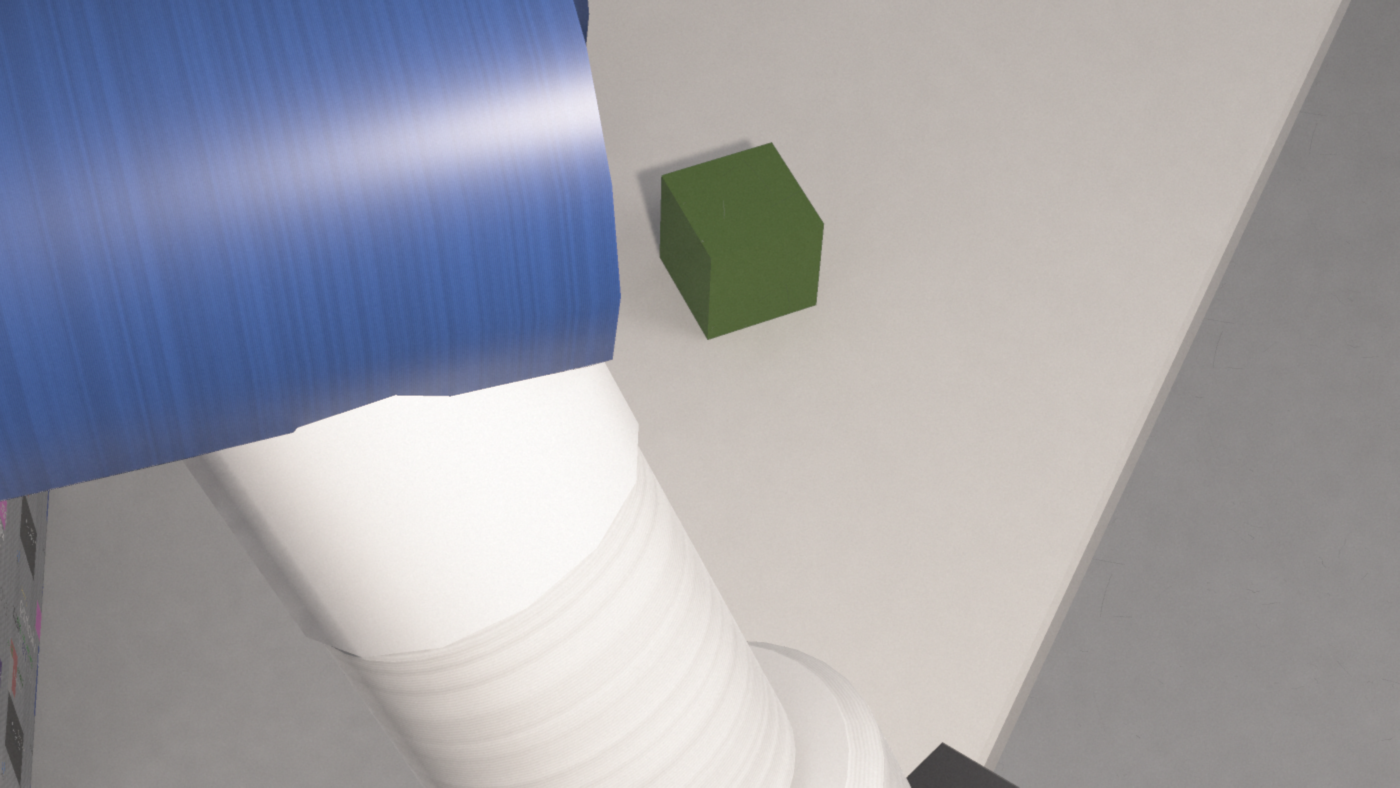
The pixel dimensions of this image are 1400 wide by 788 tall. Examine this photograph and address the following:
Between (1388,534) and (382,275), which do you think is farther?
(1388,534)

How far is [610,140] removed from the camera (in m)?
0.802

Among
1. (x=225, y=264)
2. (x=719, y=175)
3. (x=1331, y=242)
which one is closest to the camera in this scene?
(x=225, y=264)

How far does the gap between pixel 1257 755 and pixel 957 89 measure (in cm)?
80.9

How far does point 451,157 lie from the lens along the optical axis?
0.322 metres

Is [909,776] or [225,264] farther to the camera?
[909,776]

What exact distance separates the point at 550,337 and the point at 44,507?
15.44 inches

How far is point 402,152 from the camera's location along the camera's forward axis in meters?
0.320

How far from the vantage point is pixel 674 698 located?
393 mm

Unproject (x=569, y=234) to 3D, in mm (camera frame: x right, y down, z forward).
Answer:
(-17, -21, 330)

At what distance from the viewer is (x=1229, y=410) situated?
1690 millimetres

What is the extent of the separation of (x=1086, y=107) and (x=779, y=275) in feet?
0.457

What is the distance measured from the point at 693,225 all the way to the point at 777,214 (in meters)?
0.025

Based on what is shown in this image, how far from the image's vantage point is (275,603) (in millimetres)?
687

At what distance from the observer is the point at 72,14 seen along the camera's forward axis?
0.314 metres

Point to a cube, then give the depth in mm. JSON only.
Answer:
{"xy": [740, 240], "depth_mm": 728}

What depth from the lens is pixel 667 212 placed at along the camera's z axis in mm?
749

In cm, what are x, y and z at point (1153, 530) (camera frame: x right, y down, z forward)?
(29.2, 8.8, 162.6)
